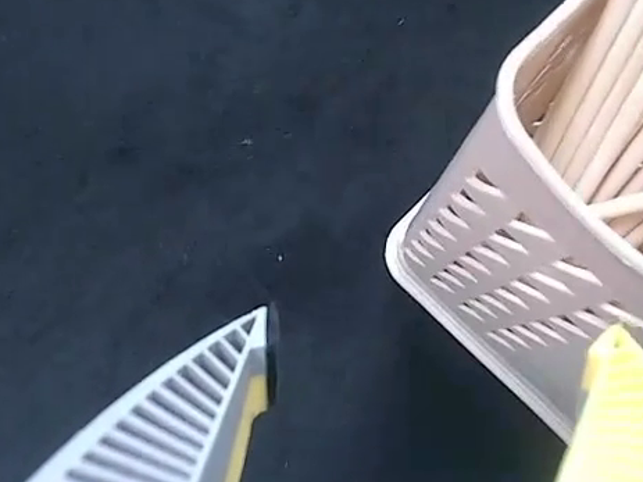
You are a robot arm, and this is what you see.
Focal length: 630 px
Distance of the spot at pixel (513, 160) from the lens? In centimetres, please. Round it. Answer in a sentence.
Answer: The spot at pixel (513, 160) sits 15 centimetres from the camera.
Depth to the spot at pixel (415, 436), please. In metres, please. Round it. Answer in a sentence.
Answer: In this image, the depth of the spot at pixel (415, 436) is roughly 0.27 metres.
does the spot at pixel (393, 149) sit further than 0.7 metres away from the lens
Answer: Nope
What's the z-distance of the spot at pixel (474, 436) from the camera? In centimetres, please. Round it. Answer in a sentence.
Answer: The z-distance from the camera to the spot at pixel (474, 436) is 27 centimetres.
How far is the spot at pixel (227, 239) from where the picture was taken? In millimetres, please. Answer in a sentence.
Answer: The spot at pixel (227, 239) has a depth from the camera of 279 millimetres.
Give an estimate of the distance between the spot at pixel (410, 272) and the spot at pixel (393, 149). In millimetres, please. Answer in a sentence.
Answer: The vector from the spot at pixel (410, 272) to the spot at pixel (393, 149) has a length of 60 millimetres.
